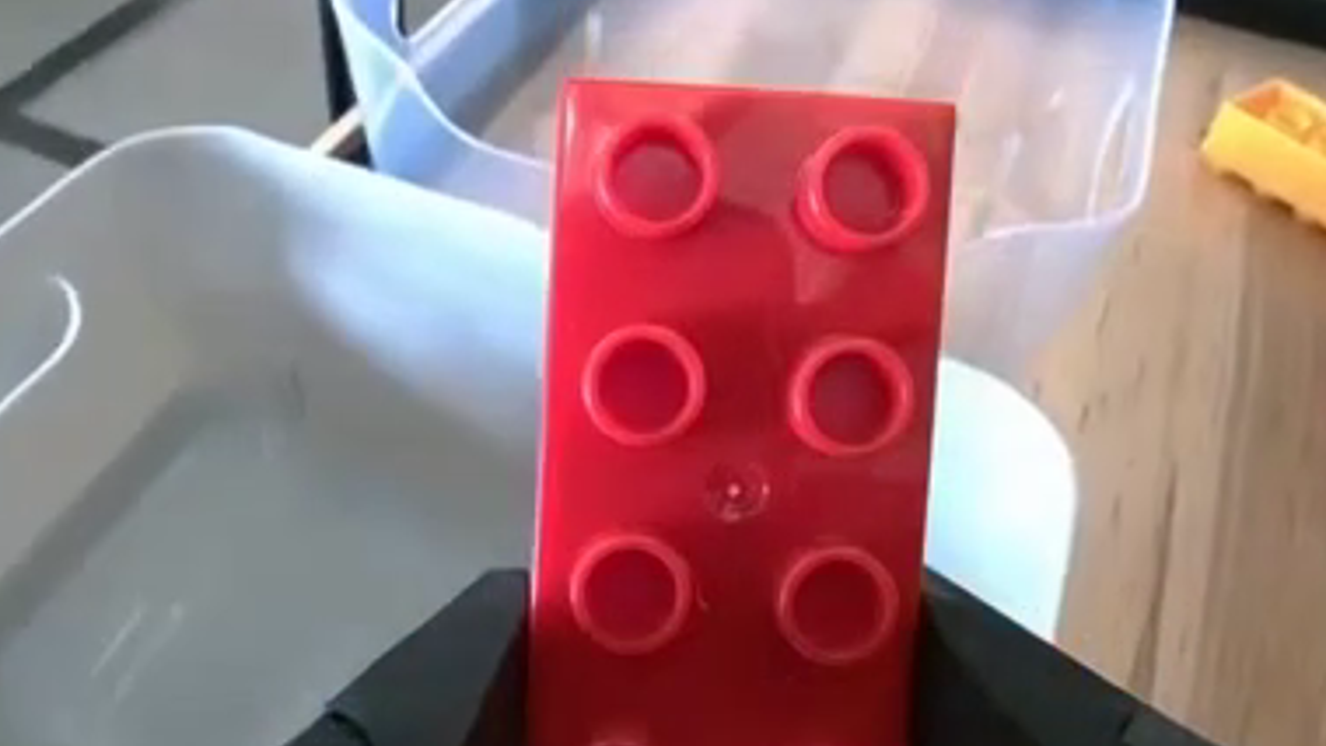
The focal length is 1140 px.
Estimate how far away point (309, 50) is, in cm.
197.1
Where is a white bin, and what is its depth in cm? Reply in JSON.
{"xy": [36, 565], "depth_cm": 23.5}
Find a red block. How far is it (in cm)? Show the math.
Pixel: (750, 208)
Edge pixels: (545, 468), (926, 493)
Apparent span = √((926 - 545)² + (493 - 468)²) = 382 px
Actual span ≈ 3.0 cm
Distance = focal length · actual span / apparent span = 1140 · 3.0 / 382 = 9.0 cm
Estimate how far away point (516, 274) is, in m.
0.219
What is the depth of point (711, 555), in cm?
9.1
